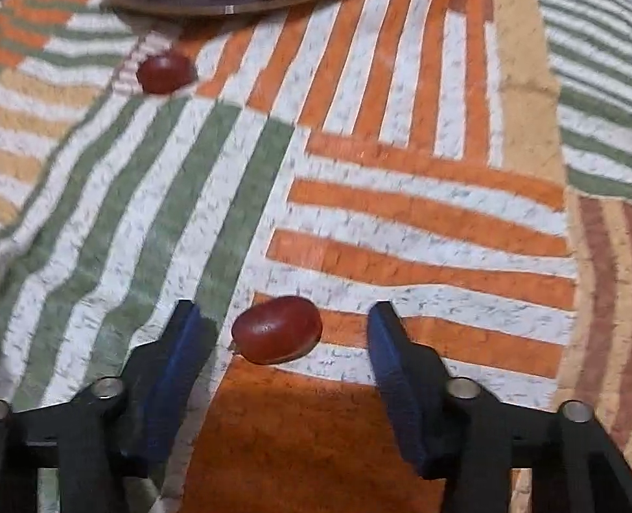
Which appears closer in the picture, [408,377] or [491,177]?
[408,377]

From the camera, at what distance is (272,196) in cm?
14.7

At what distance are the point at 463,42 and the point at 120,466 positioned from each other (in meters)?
0.226

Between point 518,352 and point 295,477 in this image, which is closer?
point 295,477

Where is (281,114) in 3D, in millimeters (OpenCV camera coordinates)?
(-14, -60, 161)

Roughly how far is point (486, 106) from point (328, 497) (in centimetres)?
16.9

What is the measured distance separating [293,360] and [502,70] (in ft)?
0.556

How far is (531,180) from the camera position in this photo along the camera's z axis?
0.150 meters

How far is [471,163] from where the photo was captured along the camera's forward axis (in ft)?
0.503

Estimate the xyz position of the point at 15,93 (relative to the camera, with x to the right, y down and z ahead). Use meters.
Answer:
(-0.166, -0.087, 0.163)

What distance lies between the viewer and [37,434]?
0.209 ft

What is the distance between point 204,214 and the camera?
5.53 inches

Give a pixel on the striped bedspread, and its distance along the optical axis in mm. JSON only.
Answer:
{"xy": [423, 201], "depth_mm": 147}

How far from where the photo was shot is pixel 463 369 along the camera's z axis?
12.2 centimetres

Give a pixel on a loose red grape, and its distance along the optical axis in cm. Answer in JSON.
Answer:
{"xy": [277, 328], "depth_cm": 11.8}

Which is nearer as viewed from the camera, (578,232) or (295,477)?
(295,477)

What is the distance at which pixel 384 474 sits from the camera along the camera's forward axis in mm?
104

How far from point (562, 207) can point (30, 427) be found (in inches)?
7.58

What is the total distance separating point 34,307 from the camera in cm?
11.4
